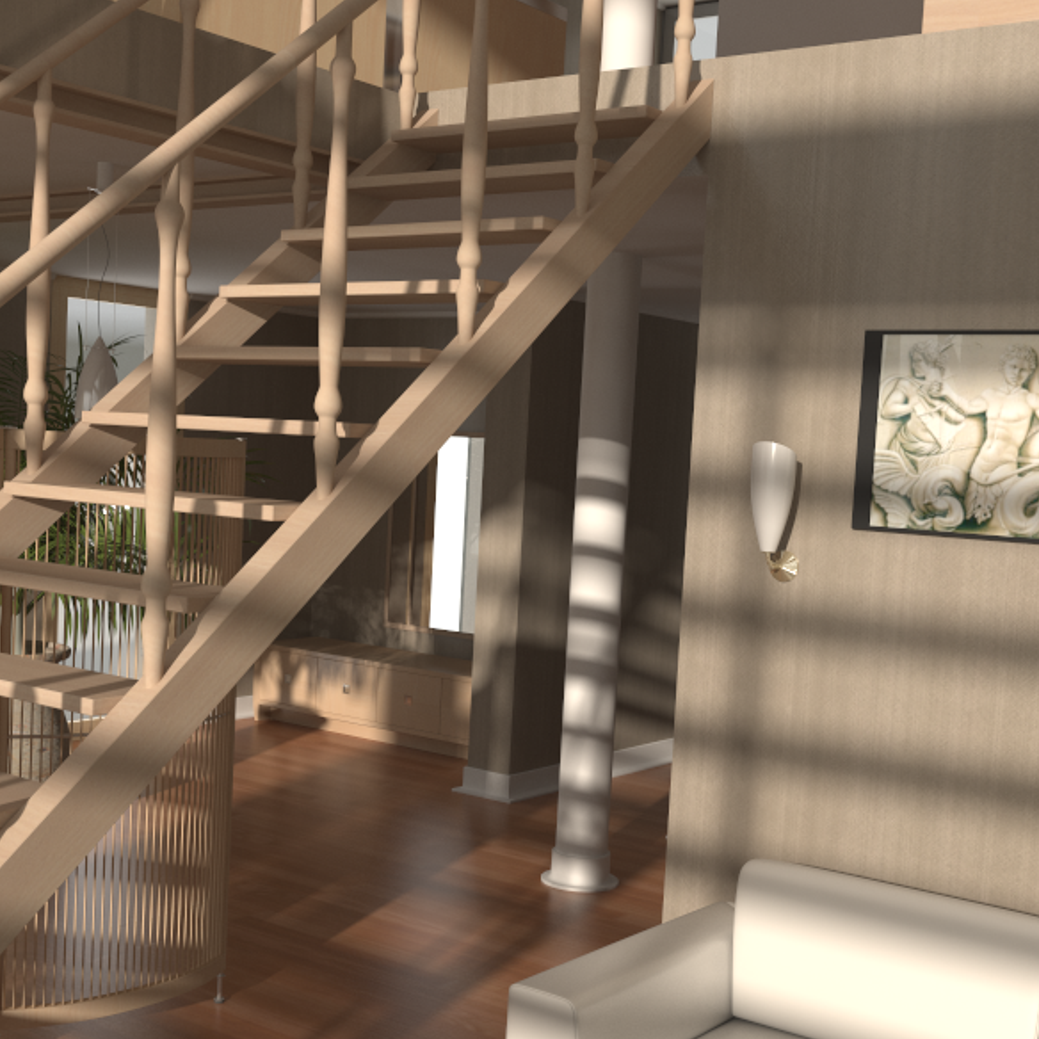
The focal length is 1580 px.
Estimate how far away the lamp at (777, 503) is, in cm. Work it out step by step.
Edge pixels: (775, 441), (774, 578)
Actual size ~ 34.5 cm
Apparent size = sqrt((775 - 774)**2 + (578 - 441)**2) = 137 px
Distance from the camera = focal length * actual size / apparent size = 1580 * 34.5 / 137 = 397.9 cm
